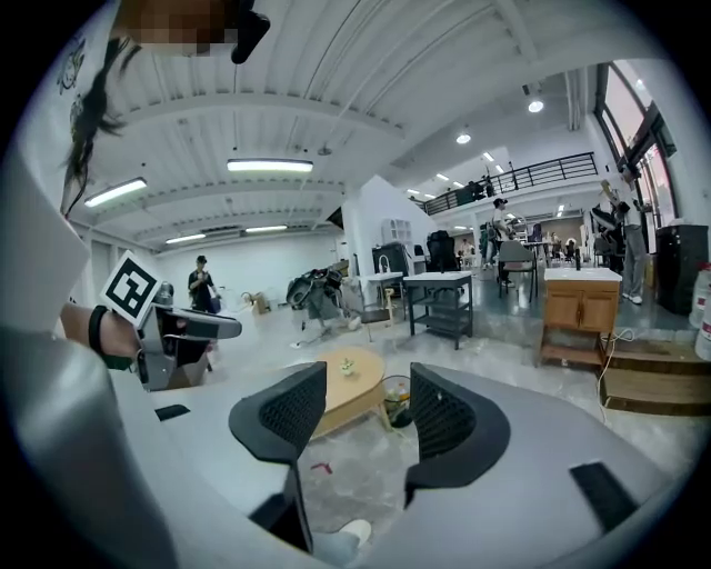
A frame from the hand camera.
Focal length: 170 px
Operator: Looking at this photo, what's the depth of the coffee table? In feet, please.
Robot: 2.3ft.
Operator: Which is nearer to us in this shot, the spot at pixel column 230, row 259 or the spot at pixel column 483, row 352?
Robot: The spot at pixel column 483, row 352.
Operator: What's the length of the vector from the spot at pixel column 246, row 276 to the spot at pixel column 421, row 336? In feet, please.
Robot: 18.1ft.
